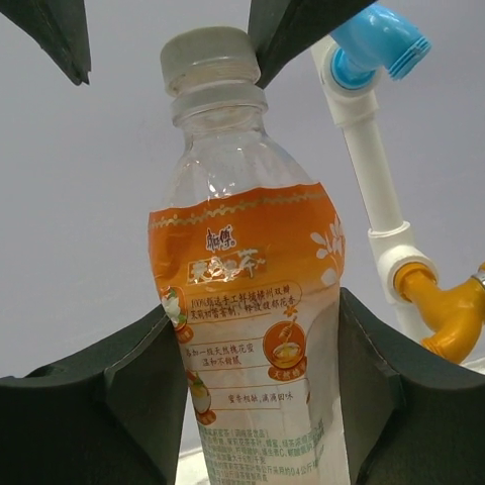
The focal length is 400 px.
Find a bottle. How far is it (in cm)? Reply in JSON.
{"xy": [247, 239], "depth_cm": 10.4}
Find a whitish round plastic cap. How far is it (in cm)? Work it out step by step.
Location: (211, 55)
Edge pixels: (162, 67), (254, 50)
Apparent size = √((254 - 162)² + (67 - 50)²) = 94 px
True size ≈ 2.7 cm
Distance = focal length × true size / apparent size = 400 × 2.7 / 94 = 11.5 cm
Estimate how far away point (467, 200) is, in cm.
59.3
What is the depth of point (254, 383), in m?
0.11
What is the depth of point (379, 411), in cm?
7.7
